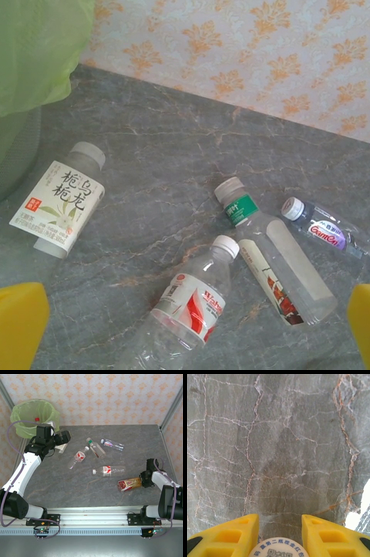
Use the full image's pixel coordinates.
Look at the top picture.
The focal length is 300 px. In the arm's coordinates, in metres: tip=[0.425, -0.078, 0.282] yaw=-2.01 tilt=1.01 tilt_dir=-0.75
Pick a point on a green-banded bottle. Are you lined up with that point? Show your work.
Green-banded bottle: pixel (274, 266)
Where the gripper would land if it went straight down: (89, 332)
Error right in the image ≈ 0.198 m
Error up in the image ≈ 0.071 m
Image right, in the arm's axes = (cos(yaw), sin(yaw)) = (cos(-2.01), sin(-2.01)) = (-0.425, -0.905)
Image up, in the arm's axes = (-sin(yaw), cos(yaw)) = (0.905, -0.425)
Move = error right · image right + error up · image up = 0.198 · (-0.425, -0.905) + 0.071 · (0.905, -0.425) = (-0.020, -0.209) m
Goal = tip + move = (0.425, -0.078) + (-0.020, -0.209) = (0.405, -0.287) m
Length of the move = √((-0.020)² + (-0.209)²) = 0.210 m
Lined up (within 0.02 m)? 0.210 ≥ 0.02, so no
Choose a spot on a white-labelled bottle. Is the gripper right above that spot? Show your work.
White-labelled bottle: pixel (59, 200)
Where the gripper would land if it went straight down: (89, 332)
Error right in the image ≈ -0.053 m
Error up in the image ≈ 0.117 m
Image right, in the arm's axes = (cos(yaw), sin(yaw)) = (cos(-2.01), sin(-2.01)) = (-0.425, -0.905)
Image up, in the arm's axes = (-sin(yaw), cos(yaw)) = (0.905, -0.425)
Move = error right · image right + error up · image up = -0.053 · (-0.425, -0.905) + 0.117 · (0.905, -0.425) = (0.128, -0.002) m
Goal = tip + move = (0.425, -0.078) + (0.128, -0.002) = (0.553, -0.080) m
Length of the move = √(0.128² + (-0.002)²) = 0.128 m
Lined up (within 0.02 m)? 0.128 ≥ 0.02, so no
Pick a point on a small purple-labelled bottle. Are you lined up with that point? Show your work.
Small purple-labelled bottle: pixel (332, 233)
Where the gripper would land if it went straight down: (89, 332)
Error right in the image ≈ 0.310 m
Error up in the image ≈ 0.129 m
Image right, in the arm's axes = (cos(yaw), sin(yaw)) = (cos(-2.01), sin(-2.01)) = (-0.425, -0.905)
Image up, in the arm's axes = (-sin(yaw), cos(yaw)) = (0.905, -0.425)
Move = error right · image right + error up · image up = 0.310 · (-0.425, -0.905) + 0.129 · (0.905, -0.425) = (-0.015, -0.335) m
Goal = tip + move = (0.425, -0.078) + (-0.015, -0.335) = (0.410, -0.413) m
Length of the move = √((-0.015)² + (-0.335)²) = 0.335 m
Lined up (within 0.02 m)? 0.335 ≥ 0.02, so no
